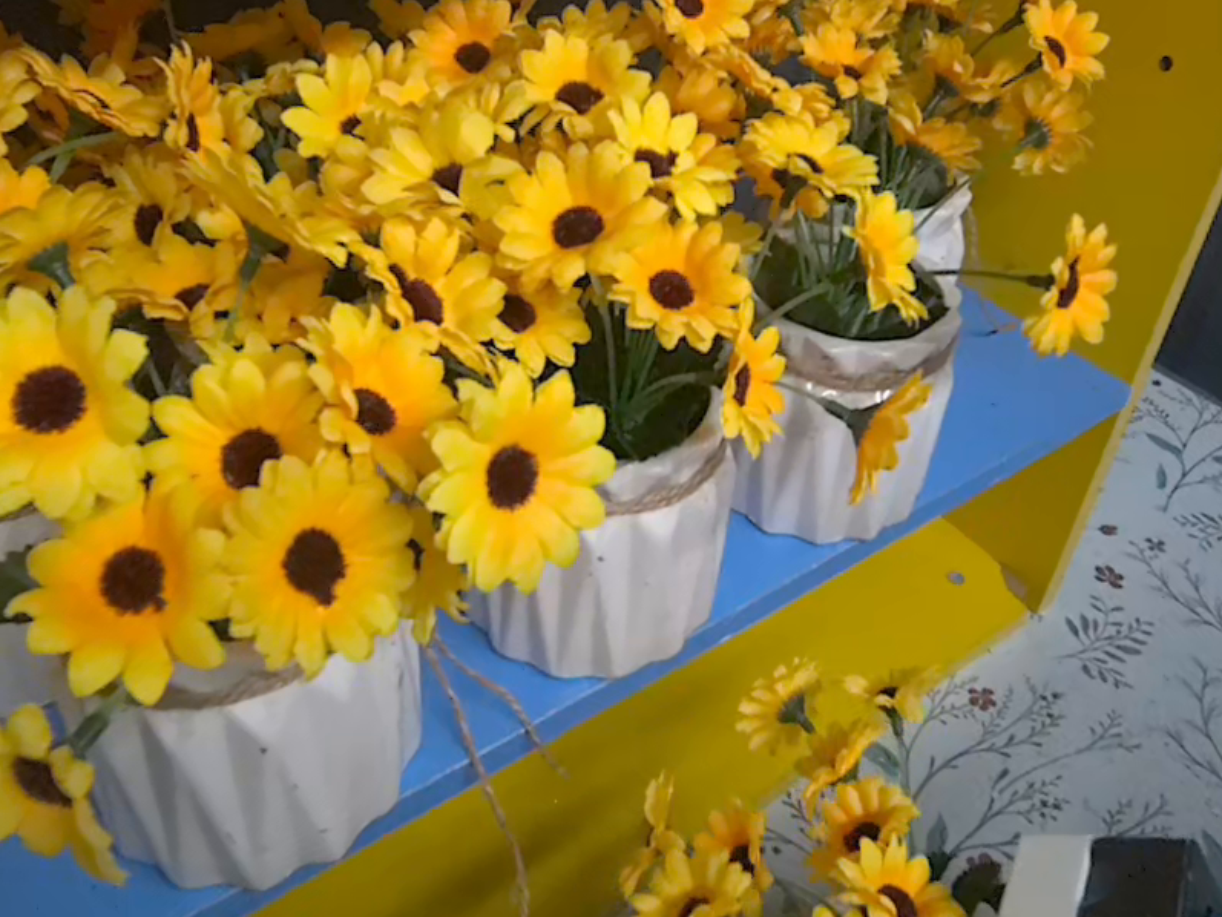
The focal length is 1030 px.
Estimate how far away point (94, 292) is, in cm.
23.4
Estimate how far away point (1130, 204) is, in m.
0.444
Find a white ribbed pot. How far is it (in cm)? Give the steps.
Location: (614, 611)
Endpoints: (525, 663), (732, 489)
Span in pixels = sqrt((732 - 525)^2 + (663 - 489)^2) = 270 px
Actual span: about 8.1 cm
Distance from the camera = focal length * actual span / span in pixels = 1030 * 8.1 / 270 = 30.9 cm
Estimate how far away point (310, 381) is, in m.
0.200
